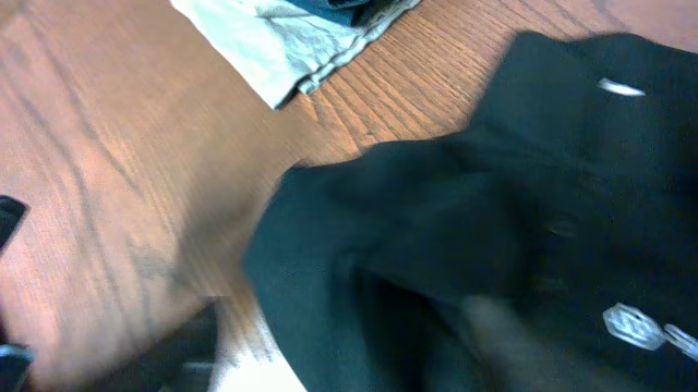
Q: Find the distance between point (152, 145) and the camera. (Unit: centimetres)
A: Somewhere near 37.2 cm.
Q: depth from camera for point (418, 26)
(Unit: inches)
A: Its depth is about 12.7 in.
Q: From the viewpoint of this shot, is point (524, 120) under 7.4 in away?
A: Nope.
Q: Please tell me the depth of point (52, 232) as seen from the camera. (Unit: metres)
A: That's 0.377 m.
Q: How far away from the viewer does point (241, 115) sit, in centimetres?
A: Roughly 35.1 cm.
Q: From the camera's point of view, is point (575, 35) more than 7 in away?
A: Yep.
